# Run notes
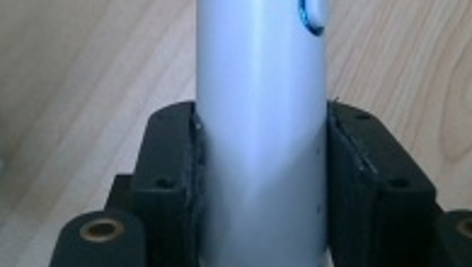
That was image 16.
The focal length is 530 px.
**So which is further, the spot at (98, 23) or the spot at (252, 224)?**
The spot at (98, 23) lies farther out.

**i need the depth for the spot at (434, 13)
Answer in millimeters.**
I'd say 196 mm.

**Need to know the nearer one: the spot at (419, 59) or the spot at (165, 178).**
The spot at (165, 178) is closer.

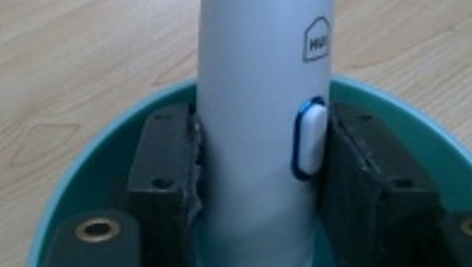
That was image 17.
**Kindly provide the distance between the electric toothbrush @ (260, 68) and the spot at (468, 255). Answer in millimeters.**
41 mm or so.

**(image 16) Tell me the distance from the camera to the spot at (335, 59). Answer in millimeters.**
The spot at (335, 59) sits about 190 mm away.

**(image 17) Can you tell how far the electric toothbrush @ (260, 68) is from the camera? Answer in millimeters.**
88 mm from the camera.

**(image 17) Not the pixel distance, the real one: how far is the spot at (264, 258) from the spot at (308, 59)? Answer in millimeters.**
Somewhere around 36 mm.

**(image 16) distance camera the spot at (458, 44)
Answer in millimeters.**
Close to 194 mm.

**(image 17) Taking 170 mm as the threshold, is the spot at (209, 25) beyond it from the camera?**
No

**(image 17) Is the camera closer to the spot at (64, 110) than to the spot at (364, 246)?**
No

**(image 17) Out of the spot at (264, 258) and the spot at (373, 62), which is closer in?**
The spot at (264, 258) is closer to the camera.

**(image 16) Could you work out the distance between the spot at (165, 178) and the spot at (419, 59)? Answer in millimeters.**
Looks like 141 mm.

